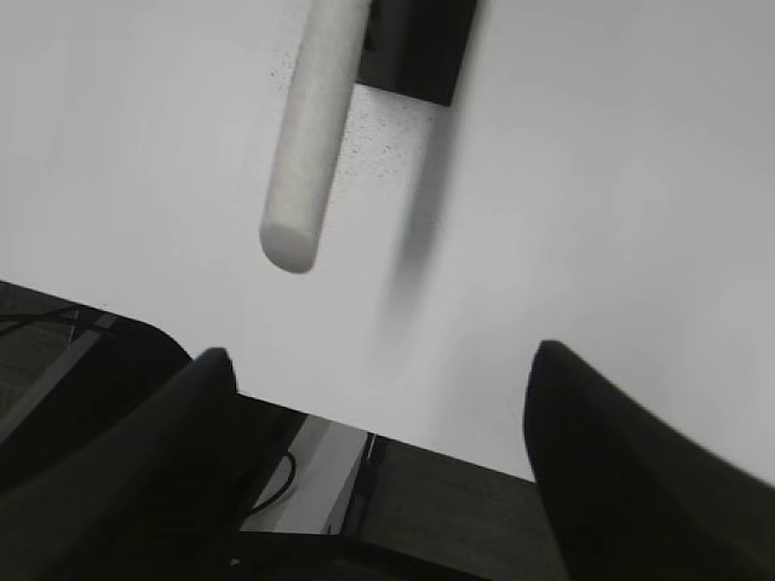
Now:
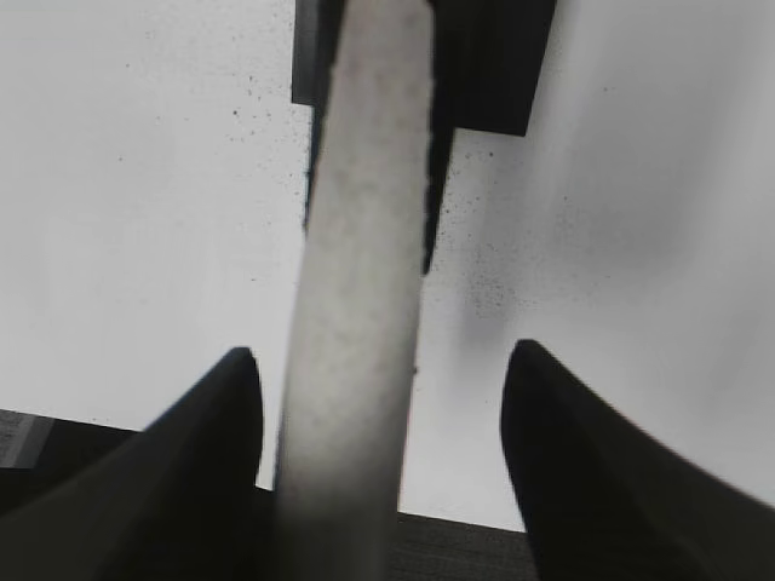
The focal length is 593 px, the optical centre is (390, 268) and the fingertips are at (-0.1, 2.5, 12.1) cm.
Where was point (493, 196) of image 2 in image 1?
[430, 148]
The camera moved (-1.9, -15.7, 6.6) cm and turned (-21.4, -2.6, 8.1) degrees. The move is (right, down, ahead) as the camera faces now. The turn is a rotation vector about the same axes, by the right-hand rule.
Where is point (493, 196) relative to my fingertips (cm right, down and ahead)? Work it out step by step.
Match in image 1: (430, 148)
Lens distortion: small
With the camera's turn undone = (430, 148) rotated by (21.4, 2.6, -8.1) degrees = (428, -123)
Shift in y = -123 - 196 = -319 px
Pixels from centre = -123 - 268 = -391 px
Depth = (focal length * move down - pixels from centre * move ahead) / shift = (593 * (-15.7) - (-391) * 6.6) / (-319) = (-9310.1 - (-2580.6)) / (-319) = -6729.5 / (-319) = 21.1 cm
Right of the camera = (x - centre x) * depth / focal length = (493 - 390) * 21.1 / 593 = 3.7 cm
Down from the camera = (y - centre y) * depth / focal length = (196 - 268) * 21.1 / 593 = -2.6 cm
From the fingertips = (right, down, depth) - fingertips = (3.7, -2.6, 21.1) - (-0.1, 2.5, 12.1) = (3.8, -5.1, 9.0) cm
Is that point where the fingertips would close? no
